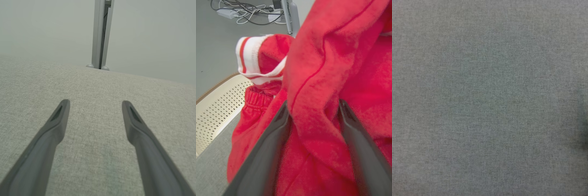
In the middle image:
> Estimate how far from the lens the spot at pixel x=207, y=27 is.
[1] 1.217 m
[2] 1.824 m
[1] 1.217 m
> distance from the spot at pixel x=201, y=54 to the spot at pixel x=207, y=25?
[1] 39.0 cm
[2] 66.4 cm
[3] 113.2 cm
[1] 39.0 cm
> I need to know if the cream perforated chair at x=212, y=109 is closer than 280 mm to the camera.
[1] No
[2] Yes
[1] No
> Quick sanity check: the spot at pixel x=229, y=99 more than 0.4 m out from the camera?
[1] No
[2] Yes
[2] Yes
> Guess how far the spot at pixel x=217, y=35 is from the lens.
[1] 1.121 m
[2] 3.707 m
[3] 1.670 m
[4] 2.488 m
[1] 1.121 m
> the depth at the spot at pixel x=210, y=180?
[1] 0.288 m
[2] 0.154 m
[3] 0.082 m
[2] 0.154 m
